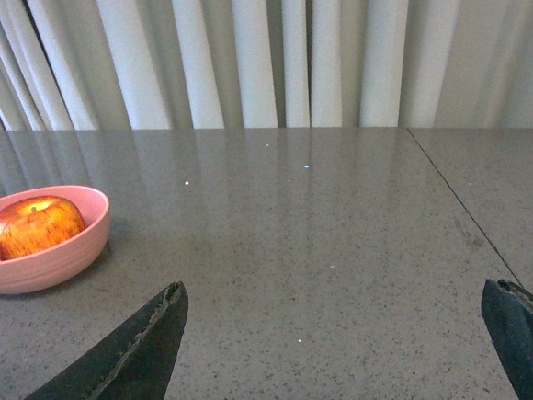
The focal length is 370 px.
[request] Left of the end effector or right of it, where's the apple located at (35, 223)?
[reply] left
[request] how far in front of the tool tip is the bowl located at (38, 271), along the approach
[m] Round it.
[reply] 0.14 m
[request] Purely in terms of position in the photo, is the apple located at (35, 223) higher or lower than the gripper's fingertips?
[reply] higher
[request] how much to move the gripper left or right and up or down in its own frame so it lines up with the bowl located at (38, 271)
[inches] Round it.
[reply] left by 8 in, then down by 5 in
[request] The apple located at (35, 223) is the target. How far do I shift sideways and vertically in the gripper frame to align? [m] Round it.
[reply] left by 0.23 m, then down by 0.10 m
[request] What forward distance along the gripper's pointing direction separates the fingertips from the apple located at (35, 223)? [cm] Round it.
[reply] 19 cm
